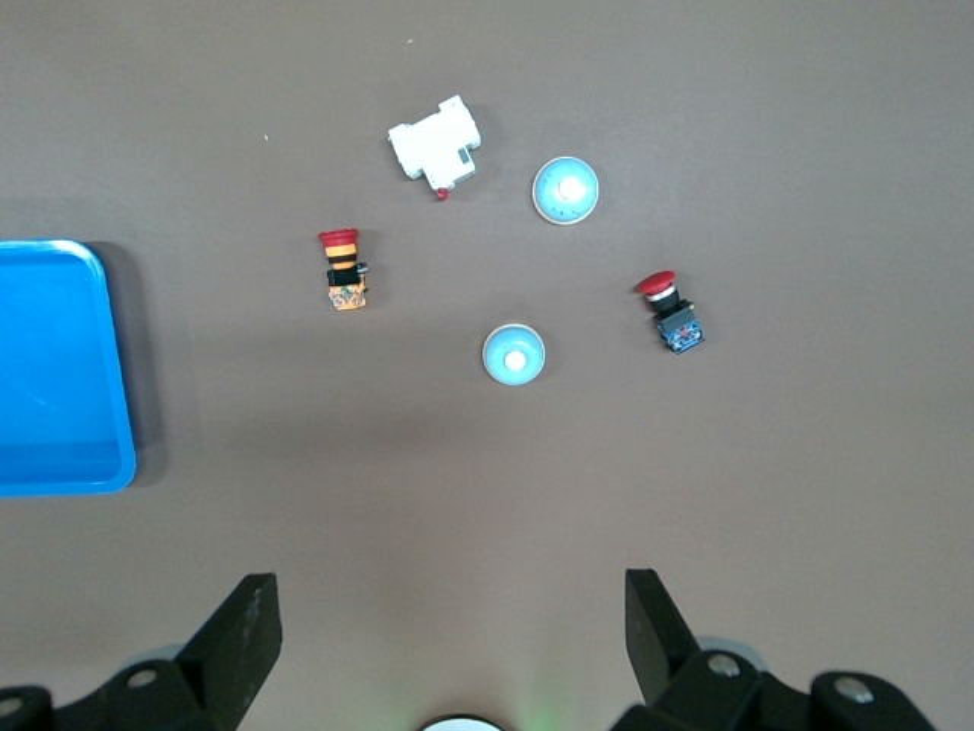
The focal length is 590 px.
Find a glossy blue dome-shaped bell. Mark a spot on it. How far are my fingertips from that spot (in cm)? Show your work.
Where the fingertips would meet: pixel (451, 582), depth: about 16.4 cm
Glossy blue dome-shaped bell: pixel (566, 183), depth: about 54.5 cm
Ahead = object depth - fingertip depth = 54.5 - 16.4 = 38.1 cm
Right of the fingertips: about 8.2 cm
Down from the fingertips: about -23.0 cm
Distance = sqrt(ahead^2 + right^2 + down^2) = sqrt(38.1^2 + 8.2^2 + (-23.0)^2) = 45.3 cm
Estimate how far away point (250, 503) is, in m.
0.650
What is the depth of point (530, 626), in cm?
68.0
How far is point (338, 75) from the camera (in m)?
0.559
